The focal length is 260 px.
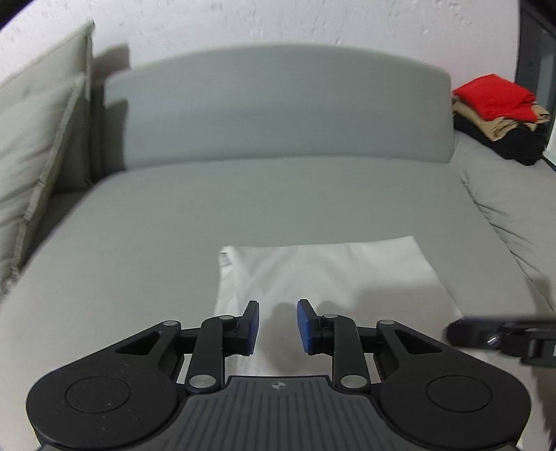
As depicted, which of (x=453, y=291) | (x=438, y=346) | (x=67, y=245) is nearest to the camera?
(x=438, y=346)

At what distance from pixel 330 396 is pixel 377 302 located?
0.608 ft

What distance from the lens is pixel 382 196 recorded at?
0.36 m

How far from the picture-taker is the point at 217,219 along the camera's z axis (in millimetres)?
326

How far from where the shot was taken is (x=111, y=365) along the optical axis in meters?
0.06

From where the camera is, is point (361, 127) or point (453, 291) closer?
point (453, 291)

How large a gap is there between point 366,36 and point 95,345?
738mm

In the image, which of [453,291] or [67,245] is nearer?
[453,291]

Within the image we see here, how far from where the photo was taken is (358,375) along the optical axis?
6.1 cm

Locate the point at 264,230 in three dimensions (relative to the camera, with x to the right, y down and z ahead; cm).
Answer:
(-1.7, -1.1, 30.7)

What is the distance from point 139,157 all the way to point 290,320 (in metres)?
0.49

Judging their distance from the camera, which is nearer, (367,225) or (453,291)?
(453,291)

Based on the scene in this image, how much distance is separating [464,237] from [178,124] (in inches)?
21.41

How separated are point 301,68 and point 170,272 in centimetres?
43.6

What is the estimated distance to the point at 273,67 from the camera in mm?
424

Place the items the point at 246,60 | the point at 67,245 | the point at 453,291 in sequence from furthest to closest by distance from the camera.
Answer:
the point at 246,60, the point at 67,245, the point at 453,291

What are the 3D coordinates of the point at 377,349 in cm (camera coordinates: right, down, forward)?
(3.8, 4.2, 8.8)

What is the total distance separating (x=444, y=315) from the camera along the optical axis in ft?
0.65

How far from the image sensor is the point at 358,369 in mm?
64

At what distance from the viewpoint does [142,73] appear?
1.390ft

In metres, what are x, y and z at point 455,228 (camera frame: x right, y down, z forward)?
(0.243, -0.016, 0.296)

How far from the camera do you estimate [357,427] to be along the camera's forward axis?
1.67 inches

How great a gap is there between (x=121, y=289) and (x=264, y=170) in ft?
0.95
